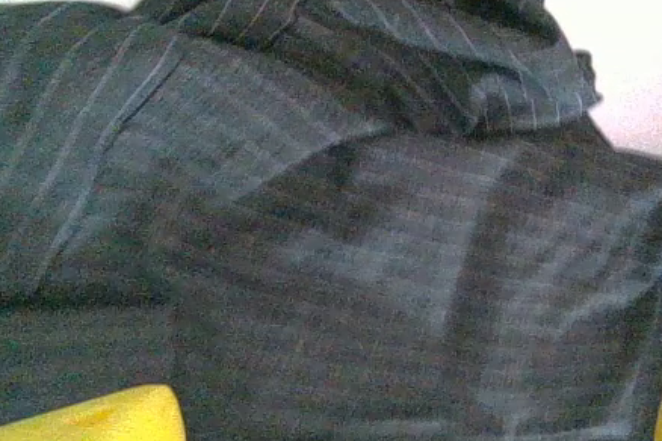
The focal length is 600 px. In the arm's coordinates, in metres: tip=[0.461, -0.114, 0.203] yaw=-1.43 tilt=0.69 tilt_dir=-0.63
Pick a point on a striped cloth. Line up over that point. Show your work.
Striped cloth: pixel (309, 191)
Spot straight below the gripper: (209, 290)
Error right in the image ≈ 0.039 m
Error up in the image ≈ 0.041 m
Image right, in the arm's axes = (cos(yaw), sin(yaw)) = (cos(-1.43), sin(-1.43)) = (0.140, -0.990)
Image up, in the arm's axes = (-sin(yaw), cos(yaw)) = (0.990, 0.140)
Move = error right × image right + error up × image up = 0.039 × (0.140, -0.990) + 0.041 × (0.990, 0.140) = (0.046, -0.033) m
New position = tip + move = (0.461, -0.114) + (0.046, -0.033) = (0.507, -0.147) m
Distance to move = √(0.046² + (-0.033)²) = 0.057 m
Already lined up (within 0.02 m)? 0.057 ≥ 0.02, so no
